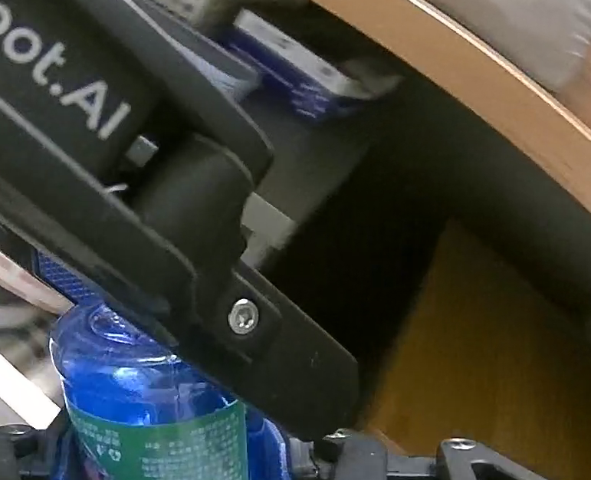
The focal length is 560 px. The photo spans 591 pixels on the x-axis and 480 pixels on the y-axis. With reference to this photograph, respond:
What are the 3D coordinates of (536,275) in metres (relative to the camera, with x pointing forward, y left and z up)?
(0.629, -0.285, -0.037)

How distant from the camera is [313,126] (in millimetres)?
542

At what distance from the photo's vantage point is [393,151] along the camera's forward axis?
2.097 ft

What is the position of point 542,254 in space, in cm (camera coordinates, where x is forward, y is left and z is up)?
(61.7, -28.7, -1.2)

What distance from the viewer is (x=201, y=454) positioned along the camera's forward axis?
98 mm

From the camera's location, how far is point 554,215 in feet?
1.956

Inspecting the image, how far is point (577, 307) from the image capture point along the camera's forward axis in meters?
0.619

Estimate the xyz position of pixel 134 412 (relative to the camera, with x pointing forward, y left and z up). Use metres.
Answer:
(0.092, 0.027, -0.030)

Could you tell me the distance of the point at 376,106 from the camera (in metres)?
0.629

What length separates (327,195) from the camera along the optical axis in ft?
1.463

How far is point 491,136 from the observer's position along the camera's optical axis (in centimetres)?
59.8

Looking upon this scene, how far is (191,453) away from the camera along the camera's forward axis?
9.6cm
